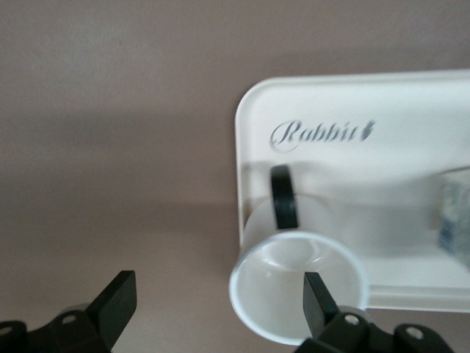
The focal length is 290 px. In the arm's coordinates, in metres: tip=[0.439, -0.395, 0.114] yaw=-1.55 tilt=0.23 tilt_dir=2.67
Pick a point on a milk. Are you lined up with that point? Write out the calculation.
Milk: at (455, 221)
Spot straight below the gripper: (238, 212)
Error right in the picture ≈ 0.176 m
Error up in the picture ≈ 0.006 m (measured parallel to the ground, though from here the point appears below the landing spot)
Picture right, in the arm's axes = (cos(yaw), sin(yaw)) = (cos(-1.55), sin(-1.55)) = (0.021, -1.000)
Picture up, in the arm's axes = (-sin(yaw), cos(yaw)) = (1.000, 0.021)
Move = error right * picture right + error up * picture up = 0.176 * (0.021, -1.000) + 0.006 * (1.000, 0.021) = (0.010, -0.176) m
Target = tip + move = (0.439, -0.395) + (0.010, -0.176) = (0.449, -0.571) m
Length of the move = sqrt(0.010^2 + (-0.176)^2) = 0.176 m
Lined up (within 0.02 m)? 0.176 >= 0.02, so no
